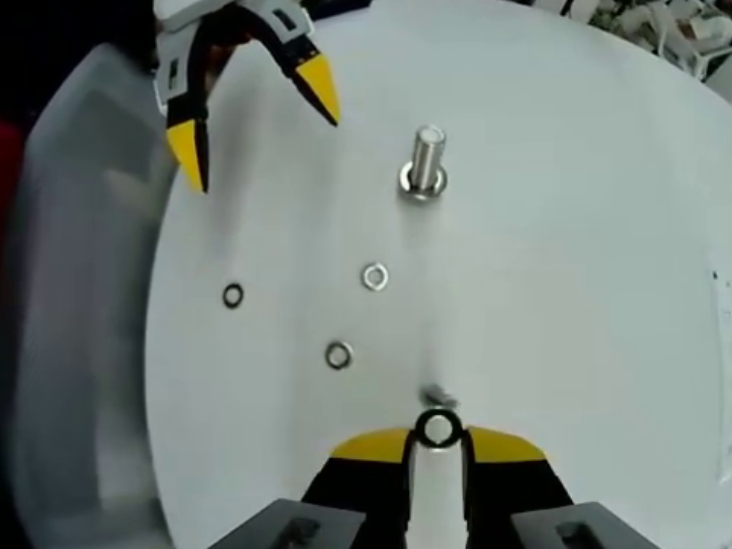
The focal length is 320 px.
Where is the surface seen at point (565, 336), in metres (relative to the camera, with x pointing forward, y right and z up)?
(0.207, 0.149, -0.047)

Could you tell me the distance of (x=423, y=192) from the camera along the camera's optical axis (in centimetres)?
23.0

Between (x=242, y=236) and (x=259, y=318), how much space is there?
2.70 inches

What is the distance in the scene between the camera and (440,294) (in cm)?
22.4

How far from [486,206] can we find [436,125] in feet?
0.30

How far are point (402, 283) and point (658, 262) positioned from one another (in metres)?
0.25

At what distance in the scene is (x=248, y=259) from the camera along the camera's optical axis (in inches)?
9.51

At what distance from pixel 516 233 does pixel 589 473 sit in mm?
209

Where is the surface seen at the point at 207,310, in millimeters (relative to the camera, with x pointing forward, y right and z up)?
(232, -126, -27)

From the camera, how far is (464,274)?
22.7cm

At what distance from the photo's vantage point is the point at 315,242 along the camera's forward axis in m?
0.24

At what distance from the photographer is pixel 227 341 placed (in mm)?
224

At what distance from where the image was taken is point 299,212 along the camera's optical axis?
0.25m

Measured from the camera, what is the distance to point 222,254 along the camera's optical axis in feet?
0.80

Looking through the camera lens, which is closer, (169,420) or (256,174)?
(169,420)

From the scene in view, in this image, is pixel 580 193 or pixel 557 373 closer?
pixel 557 373

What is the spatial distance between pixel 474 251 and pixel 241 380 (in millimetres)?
198

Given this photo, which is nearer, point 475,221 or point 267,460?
point 267,460

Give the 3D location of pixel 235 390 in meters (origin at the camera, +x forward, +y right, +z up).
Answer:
(0.214, -0.099, -0.082)

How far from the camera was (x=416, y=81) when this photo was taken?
0.29m

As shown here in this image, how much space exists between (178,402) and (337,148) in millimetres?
248
